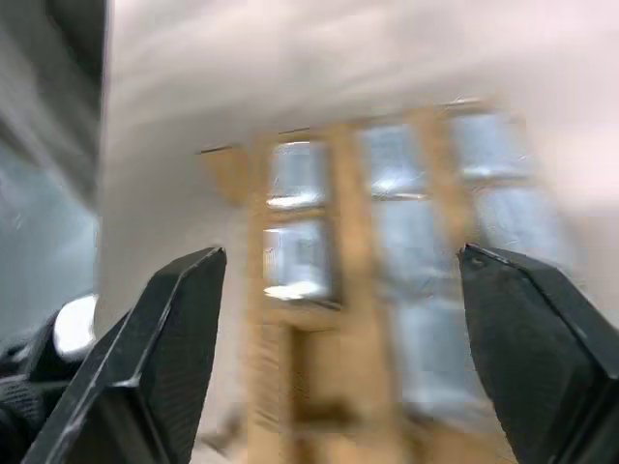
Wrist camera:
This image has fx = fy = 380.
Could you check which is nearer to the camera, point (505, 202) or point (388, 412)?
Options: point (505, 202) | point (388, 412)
point (388, 412)
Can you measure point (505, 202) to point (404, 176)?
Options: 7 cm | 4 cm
4 cm
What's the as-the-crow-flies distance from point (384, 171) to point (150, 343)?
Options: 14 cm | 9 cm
14 cm
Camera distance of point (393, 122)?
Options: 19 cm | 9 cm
19 cm
